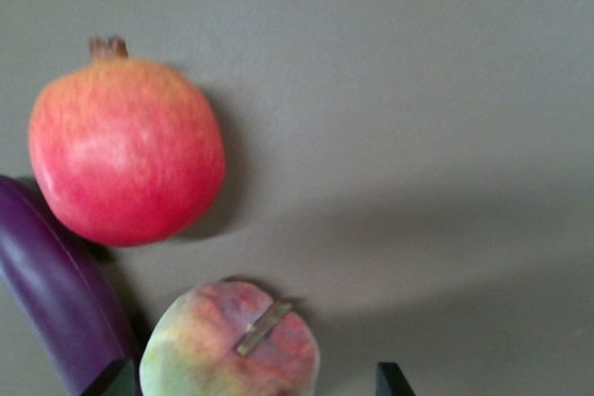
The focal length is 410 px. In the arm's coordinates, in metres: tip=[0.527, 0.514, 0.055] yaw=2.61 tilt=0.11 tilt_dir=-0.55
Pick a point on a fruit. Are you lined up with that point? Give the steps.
Fruit: pixel (126, 148)
Going straight down, the gripper lands at: (260, 366)
Offset right in the image ~ -0.045 m
Offset up in the image ~ 0.088 m
Image right, in the arm's axes = (cos(yaw), sin(yaw)) = (cos(2.61), sin(2.61)) = (-0.862, 0.507)
Image up, in the arm's axes = (-sin(yaw), cos(yaw)) = (-0.507, -0.862)
Move = offset right * image right + offset up * image up = -0.045 * (-0.862, 0.507) + 0.088 * (-0.507, -0.862) = (-0.006, -0.099) m
Goal = tip + move = (0.527, 0.514) + (-0.006, -0.099) = (0.521, 0.415) m
Distance to move = sqrt((-0.006)**2 + (-0.099)**2) = 0.099 m
Lined up (within 0.02 m)? 0.099 >= 0.02, so no
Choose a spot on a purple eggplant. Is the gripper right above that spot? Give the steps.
Purple eggplant: pixel (45, 265)
Going straight down, the gripper lands at: (260, 366)
Offset right in the image ~ -0.103 m
Offset up in the image ~ 0.037 m
Image right, in the arm's axes = (cos(yaw), sin(yaw)) = (cos(2.61), sin(2.61)) = (-0.862, 0.507)
Image up, in the arm's axes = (-sin(yaw), cos(yaw)) = (-0.507, -0.862)
Move = offset right * image right + offset up * image up = -0.103 * (-0.862, 0.507) + 0.037 * (-0.507, -0.862) = (0.070, -0.084) m
Goal = tip + move = (0.527, 0.514) + (0.070, -0.084) = (0.597, 0.430) m
Distance to move = sqrt(0.070**2 + (-0.084)**2) = 0.109 m
Lined up (within 0.02 m)? 0.109 >= 0.02, so no
